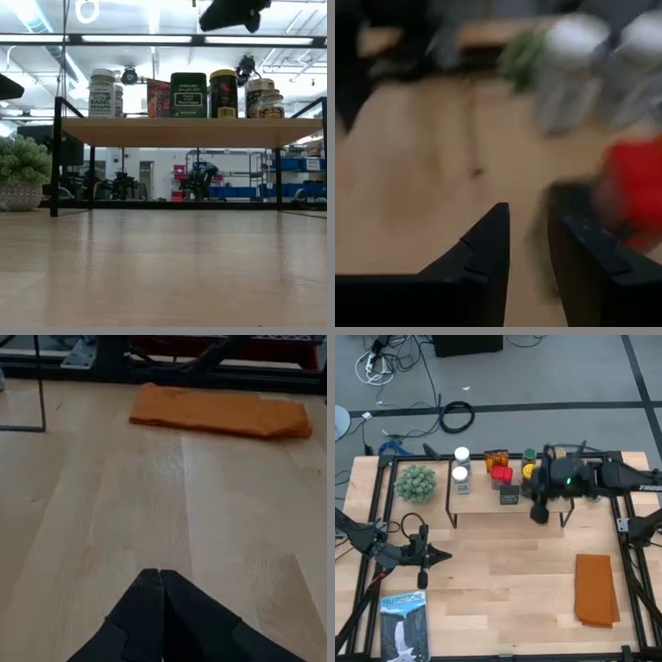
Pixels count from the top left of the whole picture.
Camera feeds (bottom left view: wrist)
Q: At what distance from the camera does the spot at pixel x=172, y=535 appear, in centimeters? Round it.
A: 34 cm.
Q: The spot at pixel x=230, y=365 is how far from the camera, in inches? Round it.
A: It's about 28 in away.
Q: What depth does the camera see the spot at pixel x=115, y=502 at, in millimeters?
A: Roughly 376 mm.
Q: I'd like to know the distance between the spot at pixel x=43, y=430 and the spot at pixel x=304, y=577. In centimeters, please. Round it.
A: 34 cm or so.
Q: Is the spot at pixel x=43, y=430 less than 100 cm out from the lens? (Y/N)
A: Y
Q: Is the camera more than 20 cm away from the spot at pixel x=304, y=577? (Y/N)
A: Y
